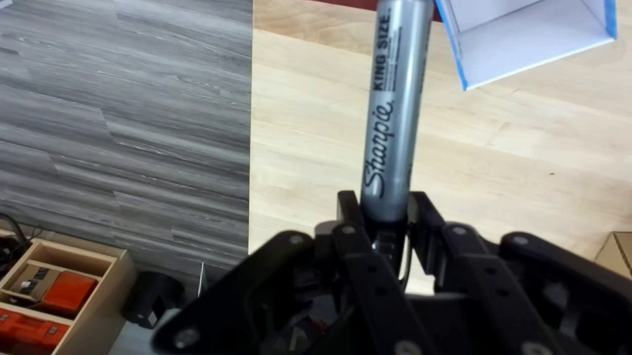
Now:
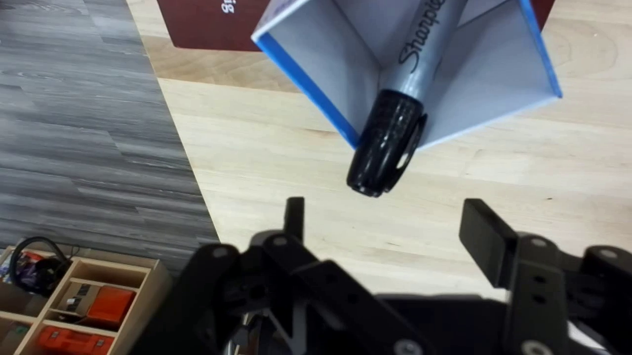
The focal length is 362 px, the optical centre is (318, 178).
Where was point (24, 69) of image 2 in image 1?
[27, 34]
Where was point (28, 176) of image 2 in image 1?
[2, 146]
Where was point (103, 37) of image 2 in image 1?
[119, 13]
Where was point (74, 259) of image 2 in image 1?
[34, 241]
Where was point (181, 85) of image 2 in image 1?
[272, 37]
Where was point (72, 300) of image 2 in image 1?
[27, 283]
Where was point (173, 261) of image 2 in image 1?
[140, 253]
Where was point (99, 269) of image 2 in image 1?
[59, 254]
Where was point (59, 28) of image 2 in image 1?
out of view
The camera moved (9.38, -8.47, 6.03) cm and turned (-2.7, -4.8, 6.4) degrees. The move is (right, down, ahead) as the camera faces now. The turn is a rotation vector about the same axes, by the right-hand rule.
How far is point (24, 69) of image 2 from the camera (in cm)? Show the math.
Match in image 1: (27, 34)
Lens distortion: small
With the camera's turn undone = (27, 34) rotated by (2.7, 4.8, -6.4) degrees = (55, 54)
Shift in x = 55 - 24 = 31 px
Pixels from centre = 55 - 318 = -263 px
Depth = (focal length * move right - pixels from centre * move ahead) / shift = (362 * 9.38 - (-263) * 6.03) / 31 = (3395.56 - (-1585.89)) / 31 = 4981.45 / 31 = 160.7 cm
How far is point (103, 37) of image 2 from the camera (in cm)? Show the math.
Match in image 1: (119, 13)
Lens distortion: small
With the camera's turn undone = (119, 13) rotated by (2.7, 4.8, -6.4) degrees = (136, 21)
Shift in x = 136 - 103 = 33 px
Pixels from centre = 136 - 318 = -182 px
Depth = (focal length * move right - pixels from centre * move ahead) / shift = (362 * 9.38 - (-182) * 6.03) / 33 = (3395.56 - (-1097.46)) / 33 = 4493.02 / 33 = 136.2 cm
